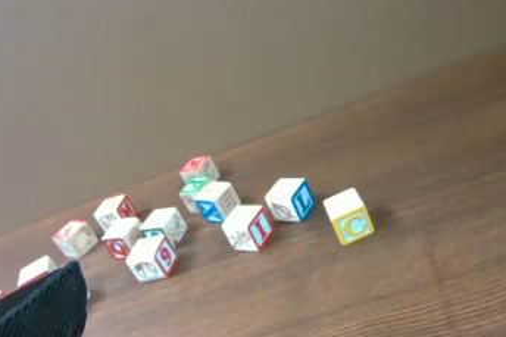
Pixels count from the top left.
### Drag the red-lettered cube at (122, 234) horizontally toward the nearest side edge of the frame. Which of its sides is at the front, left or right?
Left

### Which half of the photo could you skip when looking for the red-lettered cube at (122, 234), left or right?
Right

### Numbering them 1 and 2 from the left in this photo, which gets number 1, the green-faced cube at (165, 222) or the larger-looking cube at (344, 208)?
The green-faced cube

### An arm moving in from the image's right side grabs the first object it reaches horizontally. Which is it, the larger-looking cube at (344, 208) or the green-faced cube at (165, 222)?
The larger-looking cube

